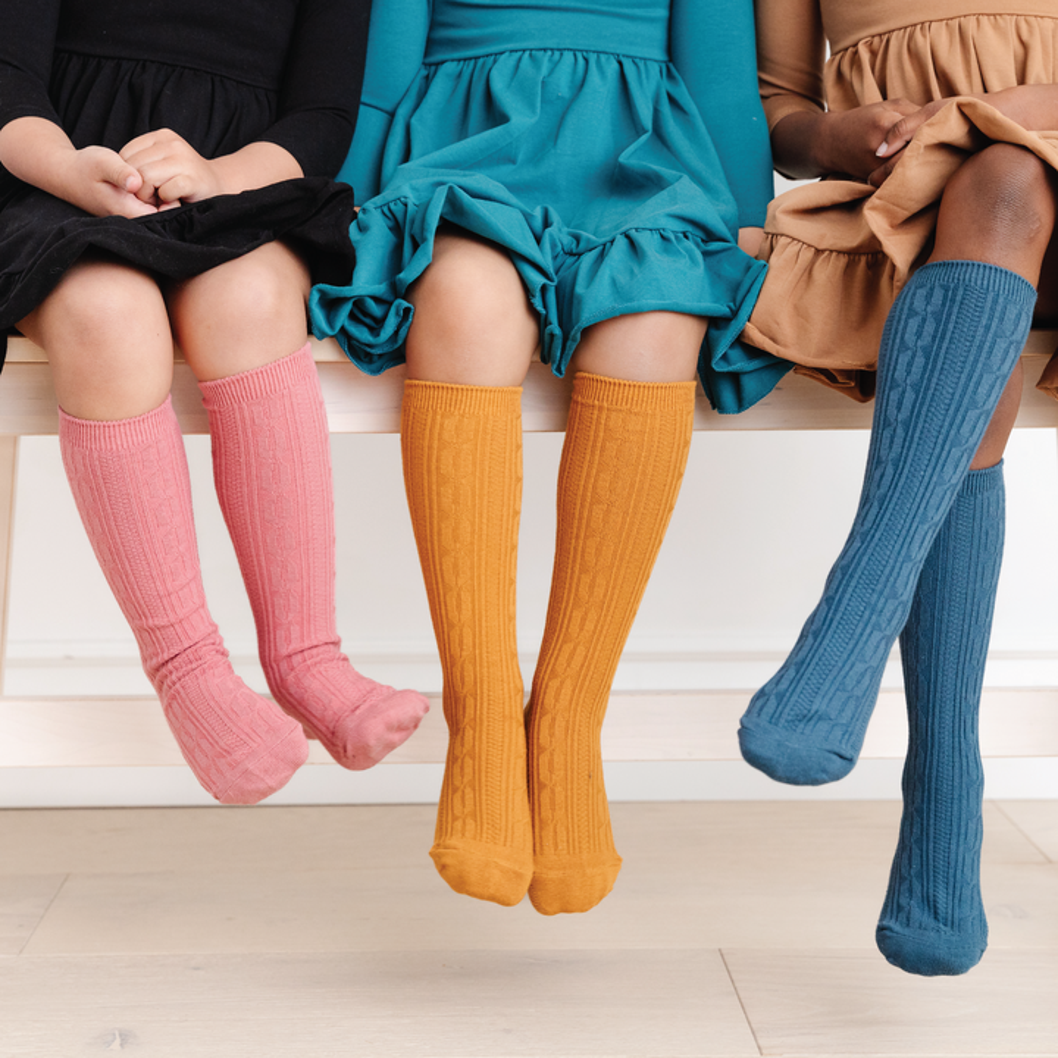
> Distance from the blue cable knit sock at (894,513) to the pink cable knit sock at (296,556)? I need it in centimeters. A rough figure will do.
Roughly 40 cm
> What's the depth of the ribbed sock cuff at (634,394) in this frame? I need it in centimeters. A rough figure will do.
Roughly 110 cm
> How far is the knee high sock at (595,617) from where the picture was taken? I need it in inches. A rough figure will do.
Roughly 44 in
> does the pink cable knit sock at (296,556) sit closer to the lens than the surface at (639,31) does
Yes
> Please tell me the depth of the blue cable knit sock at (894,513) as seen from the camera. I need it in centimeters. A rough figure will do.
Roughly 103 cm
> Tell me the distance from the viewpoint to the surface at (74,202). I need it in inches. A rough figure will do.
Roughly 45 in
